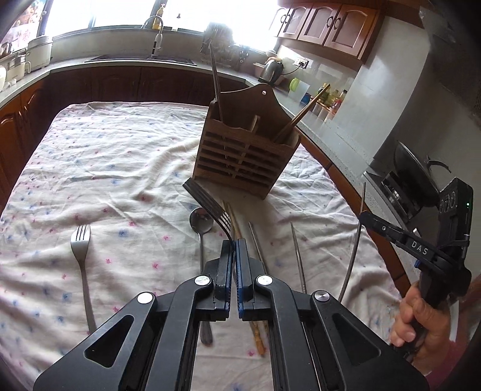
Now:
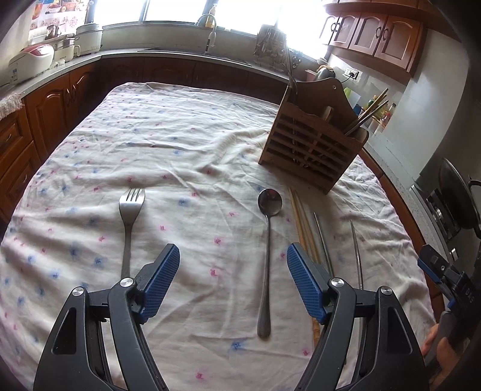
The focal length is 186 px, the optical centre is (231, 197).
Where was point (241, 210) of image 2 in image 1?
[174, 232]
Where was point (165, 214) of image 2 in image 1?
[109, 247]
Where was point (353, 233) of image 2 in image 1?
[293, 234]
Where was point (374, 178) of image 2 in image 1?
[322, 170]
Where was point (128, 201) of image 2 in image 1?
[77, 239]
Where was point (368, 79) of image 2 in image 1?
[319, 67]
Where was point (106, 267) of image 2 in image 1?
[72, 300]
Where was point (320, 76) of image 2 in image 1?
[267, 69]
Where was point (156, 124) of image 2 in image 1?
[95, 151]
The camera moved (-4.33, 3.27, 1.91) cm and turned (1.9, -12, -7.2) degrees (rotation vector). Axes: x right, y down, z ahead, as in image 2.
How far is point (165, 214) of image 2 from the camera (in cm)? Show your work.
Same point in image 1: (109, 247)
Lens distortion: too large to triangulate
Depth ≈ 19.3 cm
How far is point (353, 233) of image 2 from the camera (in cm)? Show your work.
Same point in image 1: (293, 234)
Lens distortion: too large to triangulate
Depth ≈ 25.5 cm
